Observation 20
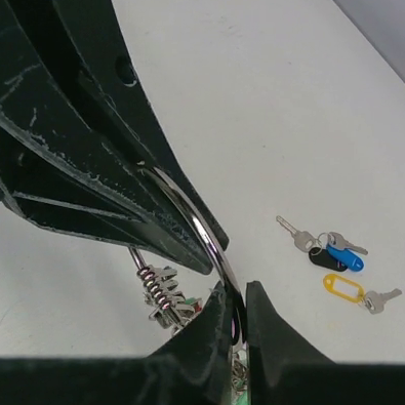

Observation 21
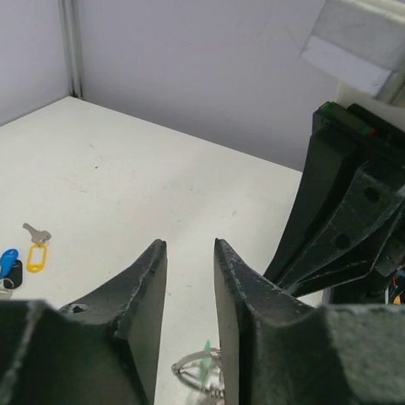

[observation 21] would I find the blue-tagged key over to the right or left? Left.
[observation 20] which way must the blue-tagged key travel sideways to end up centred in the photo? Left.
